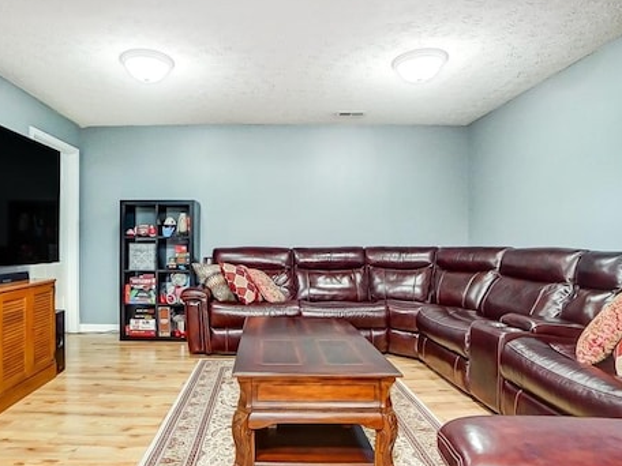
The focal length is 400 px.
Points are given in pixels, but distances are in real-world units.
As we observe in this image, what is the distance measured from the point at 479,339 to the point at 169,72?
292 centimetres

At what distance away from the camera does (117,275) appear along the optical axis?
4421mm

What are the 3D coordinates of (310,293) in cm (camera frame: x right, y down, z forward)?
(-3, 64, 425)

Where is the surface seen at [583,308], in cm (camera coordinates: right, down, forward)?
(166, 47, 270)

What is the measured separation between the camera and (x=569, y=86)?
3.43 metres

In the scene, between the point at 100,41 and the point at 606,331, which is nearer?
the point at 606,331

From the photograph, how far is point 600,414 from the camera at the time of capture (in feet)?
5.56

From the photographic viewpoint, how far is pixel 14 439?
6.33 ft

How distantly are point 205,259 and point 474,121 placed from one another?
3.41 metres

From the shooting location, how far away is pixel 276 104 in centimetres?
397

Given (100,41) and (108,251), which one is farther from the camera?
(108,251)

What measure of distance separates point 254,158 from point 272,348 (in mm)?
3017

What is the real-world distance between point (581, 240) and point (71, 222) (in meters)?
4.82

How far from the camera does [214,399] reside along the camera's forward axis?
2.57 metres

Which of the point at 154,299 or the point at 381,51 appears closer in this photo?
the point at 381,51

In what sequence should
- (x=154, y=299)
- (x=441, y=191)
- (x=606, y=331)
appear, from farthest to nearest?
(x=441, y=191), (x=154, y=299), (x=606, y=331)

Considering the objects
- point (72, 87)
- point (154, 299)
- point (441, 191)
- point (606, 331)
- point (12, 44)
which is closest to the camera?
point (606, 331)

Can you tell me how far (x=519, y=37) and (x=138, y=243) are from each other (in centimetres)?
375

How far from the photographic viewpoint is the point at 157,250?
4.19 metres

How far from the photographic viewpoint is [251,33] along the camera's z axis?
8.45 feet

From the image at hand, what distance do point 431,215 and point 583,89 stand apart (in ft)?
6.48

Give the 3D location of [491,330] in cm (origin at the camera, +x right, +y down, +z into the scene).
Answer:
(106, 59, 255)

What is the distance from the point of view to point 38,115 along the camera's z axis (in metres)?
3.55
